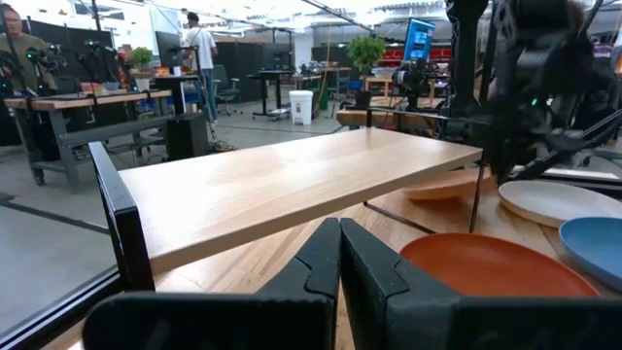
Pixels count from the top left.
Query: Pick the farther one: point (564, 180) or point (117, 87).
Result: point (117, 87)
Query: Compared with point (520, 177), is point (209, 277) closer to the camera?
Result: Yes
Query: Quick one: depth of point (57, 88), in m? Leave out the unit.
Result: 3.017
